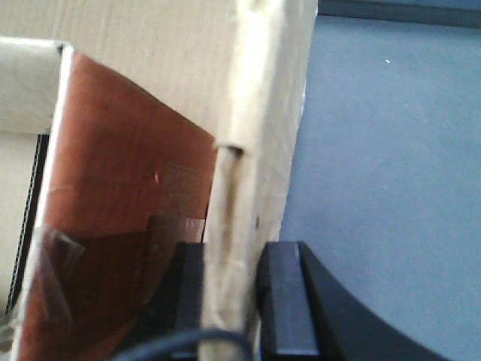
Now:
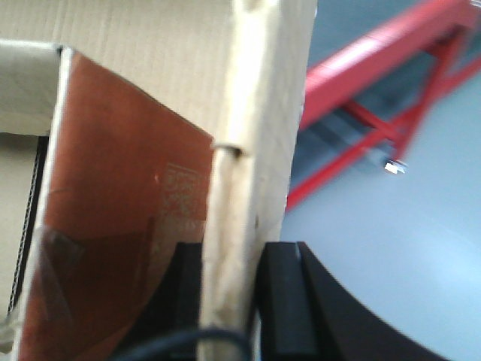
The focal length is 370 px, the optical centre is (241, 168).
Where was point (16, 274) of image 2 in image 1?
[14, 272]
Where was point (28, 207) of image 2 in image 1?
[27, 204]
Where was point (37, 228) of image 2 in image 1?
moved
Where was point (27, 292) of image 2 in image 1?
moved
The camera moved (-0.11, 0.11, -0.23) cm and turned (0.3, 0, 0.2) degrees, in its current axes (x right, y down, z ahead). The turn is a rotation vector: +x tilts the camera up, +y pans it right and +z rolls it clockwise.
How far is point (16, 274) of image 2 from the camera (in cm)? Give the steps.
In image 1: (14, 272)
Lens distortion: small
With the camera's turn undone = (14, 272) rotated by (-0.3, 0, -0.2) degrees = (14, 275)
Parallax in x = 14 - 16 = -2 px, too small to triangulate
Depth: about 25.2 cm
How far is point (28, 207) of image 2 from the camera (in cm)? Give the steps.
In image 1: (27, 204)
Lens distortion: small
With the camera's turn undone = (27, 204) rotated by (-0.3, 0, -0.2) degrees = (27, 207)
Parallax in x = 27 - 28 = -1 px, too small to triangulate
Depth: about 26.1 cm
